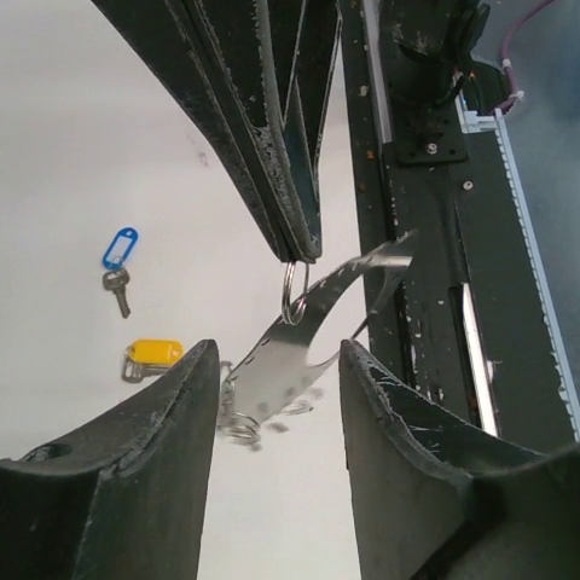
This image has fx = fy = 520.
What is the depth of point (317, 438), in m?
0.424
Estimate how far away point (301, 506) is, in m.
0.402
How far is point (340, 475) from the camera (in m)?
0.410
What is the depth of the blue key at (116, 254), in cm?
54.2
